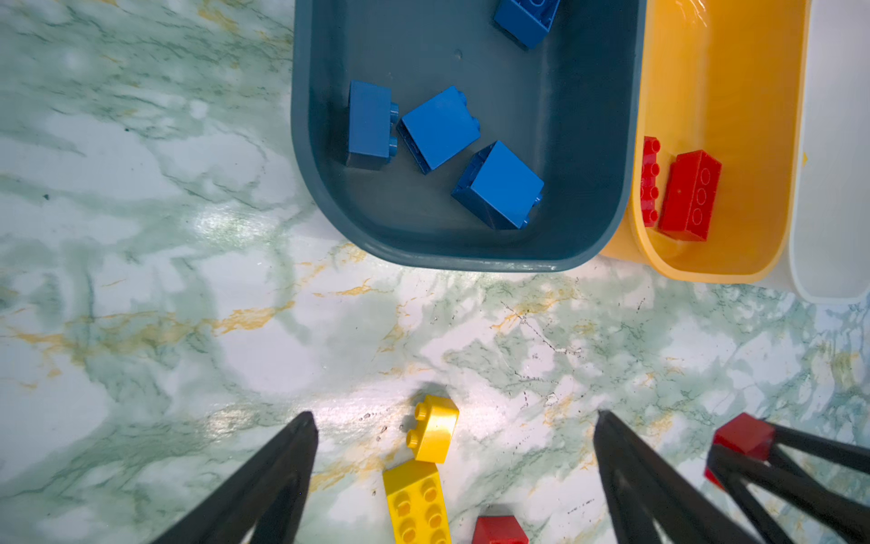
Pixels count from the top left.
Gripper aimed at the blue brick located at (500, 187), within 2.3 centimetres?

no

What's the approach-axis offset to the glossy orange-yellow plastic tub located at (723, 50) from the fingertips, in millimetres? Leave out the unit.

251

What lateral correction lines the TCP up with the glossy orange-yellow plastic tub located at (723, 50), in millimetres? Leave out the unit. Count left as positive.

-244

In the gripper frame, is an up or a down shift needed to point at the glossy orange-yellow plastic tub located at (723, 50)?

up

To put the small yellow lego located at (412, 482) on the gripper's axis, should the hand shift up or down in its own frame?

down

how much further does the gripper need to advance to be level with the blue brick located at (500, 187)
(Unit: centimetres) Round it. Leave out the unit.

11

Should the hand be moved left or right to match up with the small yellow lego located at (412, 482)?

left

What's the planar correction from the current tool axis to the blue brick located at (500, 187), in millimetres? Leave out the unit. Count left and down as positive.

(-30, -40)

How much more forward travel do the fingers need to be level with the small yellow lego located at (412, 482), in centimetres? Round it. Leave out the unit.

4

